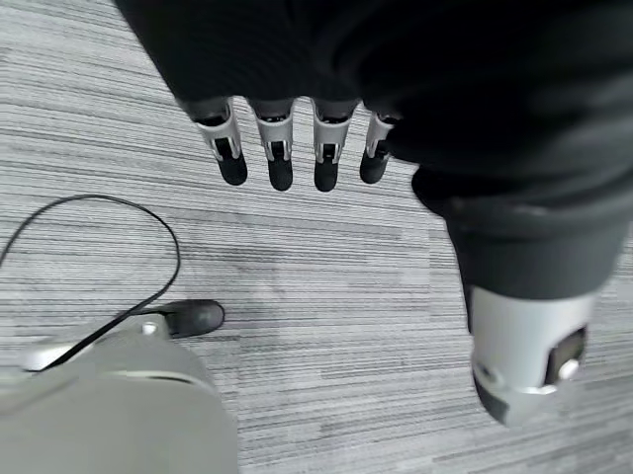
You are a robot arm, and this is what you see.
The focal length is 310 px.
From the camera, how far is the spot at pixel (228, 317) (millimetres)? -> approx. 614 millimetres
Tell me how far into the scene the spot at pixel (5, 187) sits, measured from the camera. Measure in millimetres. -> approx. 501 millimetres
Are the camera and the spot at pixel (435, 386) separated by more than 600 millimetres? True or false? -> true
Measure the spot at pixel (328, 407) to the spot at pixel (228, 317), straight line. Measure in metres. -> approx. 0.297 metres
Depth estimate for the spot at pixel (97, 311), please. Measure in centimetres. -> approx. 53.9 centimetres
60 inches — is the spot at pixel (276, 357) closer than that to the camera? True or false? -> true
